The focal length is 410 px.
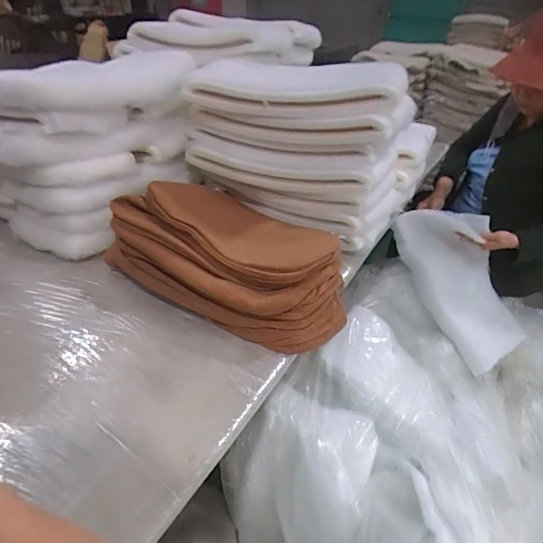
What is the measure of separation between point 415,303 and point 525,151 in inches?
23.11

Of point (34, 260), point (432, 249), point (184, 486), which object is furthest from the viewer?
point (432, 249)

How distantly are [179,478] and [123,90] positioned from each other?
3.030 ft

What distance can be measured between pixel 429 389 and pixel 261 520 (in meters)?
0.52

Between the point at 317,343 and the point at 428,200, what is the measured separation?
2.845 ft

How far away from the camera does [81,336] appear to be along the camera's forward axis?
72.8 centimetres

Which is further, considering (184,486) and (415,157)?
(415,157)

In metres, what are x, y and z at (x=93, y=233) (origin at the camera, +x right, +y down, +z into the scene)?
(-0.391, -0.084, 0.906)

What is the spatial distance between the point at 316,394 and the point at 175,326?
391 millimetres

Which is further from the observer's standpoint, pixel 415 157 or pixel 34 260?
pixel 415 157

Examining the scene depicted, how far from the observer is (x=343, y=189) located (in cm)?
86.5

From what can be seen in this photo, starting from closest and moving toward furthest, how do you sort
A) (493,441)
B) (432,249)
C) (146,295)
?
(146,295), (493,441), (432,249)

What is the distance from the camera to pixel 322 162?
875 mm

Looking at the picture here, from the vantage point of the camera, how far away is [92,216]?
2.954 ft

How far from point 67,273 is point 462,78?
2126 mm

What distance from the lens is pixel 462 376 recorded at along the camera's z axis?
119.3 cm

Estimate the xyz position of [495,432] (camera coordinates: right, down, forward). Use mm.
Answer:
(598, 431, 1102)

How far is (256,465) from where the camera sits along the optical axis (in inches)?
35.84

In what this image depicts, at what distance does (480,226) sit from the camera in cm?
117.3

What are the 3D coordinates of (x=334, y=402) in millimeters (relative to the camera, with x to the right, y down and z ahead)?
(143, 298, 940)

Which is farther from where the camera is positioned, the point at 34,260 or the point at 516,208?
the point at 516,208

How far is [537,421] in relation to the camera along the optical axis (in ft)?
4.00

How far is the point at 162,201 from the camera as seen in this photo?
34.82 inches
